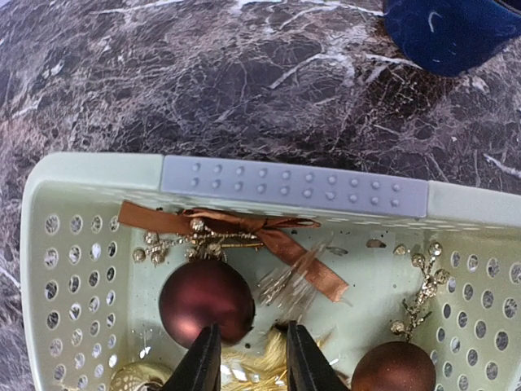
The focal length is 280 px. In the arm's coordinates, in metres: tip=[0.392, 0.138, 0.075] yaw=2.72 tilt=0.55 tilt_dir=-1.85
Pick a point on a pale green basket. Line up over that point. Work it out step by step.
Pale green basket: at (84, 287)
Spot straight below the gripper: (263, 296)
Offset right in the image ≈ -0.088 m
Offset up in the image ≈ 0.009 m
Image right, in the arm's axes = (cos(yaw), sin(yaw)) = (cos(2.72), sin(2.72)) = (-0.912, 0.409)
Image up, in the arm's axes = (-sin(yaw), cos(yaw)) = (-0.409, -0.912)
Move = offset right × image right + offset up × image up = -0.088 × (-0.912, 0.409) + 0.009 × (-0.409, -0.912) = (0.077, -0.044) m
Goal = tip + move = (0.392, 0.138) + (0.077, -0.044) = (0.469, 0.094) m
Distance to move = √(0.077² + (-0.044)²) = 0.089 m
Lined up to begin with (within 0.02 m)? 0.089 ≥ 0.02, so no
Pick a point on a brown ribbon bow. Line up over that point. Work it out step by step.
Brown ribbon bow: at (136, 216)
Spot straight below the gripper: (263, 296)
Offset right in the image ≈ -0.067 m
Offset up in the image ≈ 0.046 m
Image right, in the arm's axes = (cos(yaw), sin(yaw)) = (cos(2.72), sin(2.72)) = (-0.912, 0.409)
Image up, in the arm's axes = (-sin(yaw), cos(yaw)) = (-0.409, -0.912)
Move = offset right × image right + offset up × image up = -0.067 × (-0.912, 0.409) + 0.046 × (-0.409, -0.912) = (0.042, -0.069) m
Goal = tip + move = (0.392, 0.138) + (0.042, -0.069) = (0.434, 0.069) m
Distance to move = √(0.042² + (-0.069)²) = 0.081 m
Lined up to begin with (within 0.02 m)? 0.081 ≥ 0.02, so no
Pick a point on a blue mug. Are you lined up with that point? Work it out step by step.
Blue mug: at (449, 37)
Spot straight below the gripper: (263, 296)
Offset right in the image ≈ 0.109 m
Offset up in the image ≈ 0.141 m
Image right, in the arm's axes = (cos(yaw), sin(yaw)) = (cos(2.72), sin(2.72)) = (-0.912, 0.409)
Image up, in the arm's axes = (-sin(yaw), cos(yaw)) = (-0.409, -0.912)
Move = offset right × image right + offset up × image up = 0.109 × (-0.912, 0.409) + 0.141 × (-0.409, -0.912) = (-0.157, -0.084) m
Goal = tip + move = (0.392, 0.138) + (-0.157, -0.084) = (0.235, 0.054) m
Distance to move = √((-0.157)² + (-0.084)²) = 0.178 m
Lined up (within 0.02 m)? 0.178 ≥ 0.02, so no
